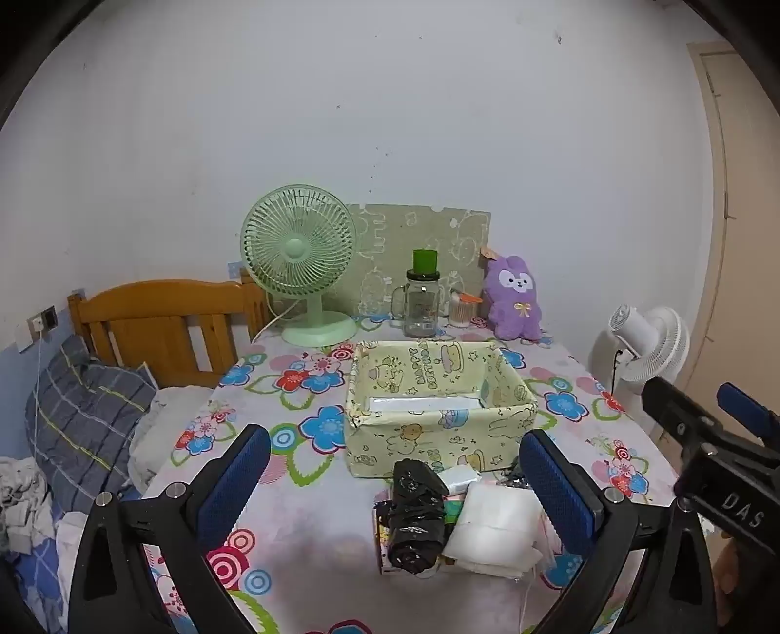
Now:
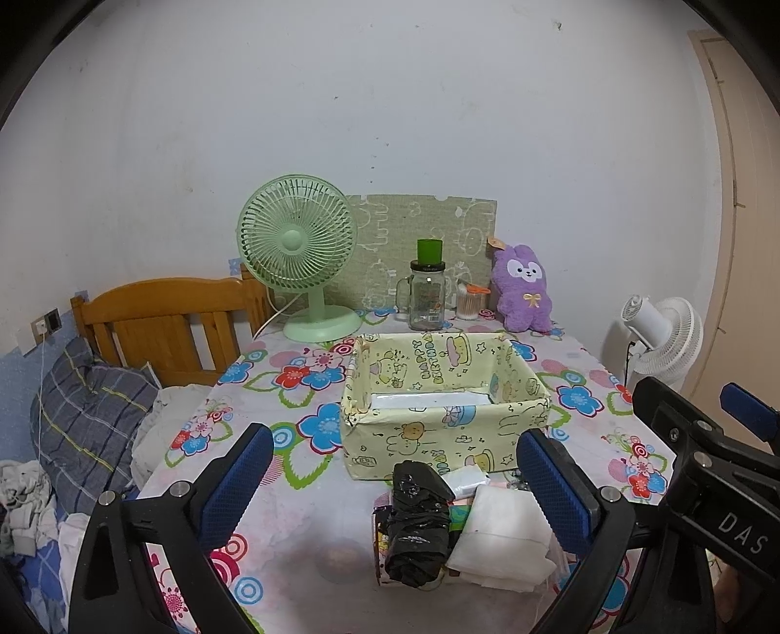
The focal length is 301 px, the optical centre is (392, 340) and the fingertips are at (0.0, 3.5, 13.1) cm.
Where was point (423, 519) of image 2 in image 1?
[421, 511]
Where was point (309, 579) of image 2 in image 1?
[316, 570]
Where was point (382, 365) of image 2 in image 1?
[380, 370]
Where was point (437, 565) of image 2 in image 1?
[434, 554]
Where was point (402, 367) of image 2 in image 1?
[399, 373]
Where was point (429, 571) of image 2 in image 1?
[428, 558]
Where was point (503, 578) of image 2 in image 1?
[494, 565]
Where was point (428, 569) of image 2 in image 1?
[427, 556]
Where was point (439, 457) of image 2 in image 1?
[435, 456]
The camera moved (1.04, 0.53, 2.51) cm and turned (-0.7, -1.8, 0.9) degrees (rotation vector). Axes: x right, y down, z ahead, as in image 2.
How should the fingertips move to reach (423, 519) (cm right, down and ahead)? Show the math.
In image 1: (421, 511)
Lens distortion: significant, but it mostly cancels in the depth
Without the rotation = (421, 511) rotated by (0.7, 1.8, -0.9) degrees = (433, 506)
Shift in y = 506 − 519 = -13 px
Pixels from centre = 506 − 340 = 166 px
Depth = (focal length × move down − pixels from centre × move ahead) / shift = (301 × 0.53 − 166 × 2.51) / (-13) = (159.53 − 416.66) / (-13) = -257.13 / (-13) = 19.8 cm
Right of the camera ≈ 2.3 cm
Down from the camera ≈ 13.5 cm
Offset = (right, down, depth) − fingertips = (2.3, 13.5, 19.8) − (0.0, 3.5, 13.1) = (2.3, 10.0, 6.7) cm
Would the fingertips close on that exact spot? no
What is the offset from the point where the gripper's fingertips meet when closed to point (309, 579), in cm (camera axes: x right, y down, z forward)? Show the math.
In image 1: (316, 570)
Lens distortion: too large to triangulate
Depth by eye ≈ 18.5 cm
Right of the camera ≈ -7.0 cm
Down from the camera ≈ 19.9 cm
Offset = (right, down, depth) − fingertips = (-7.0, 19.9, 18.5) − (0.0, 3.5, 13.1) = (-7.0, 16.4, 5.4) cm
Would the fingertips close on that exact spot? no
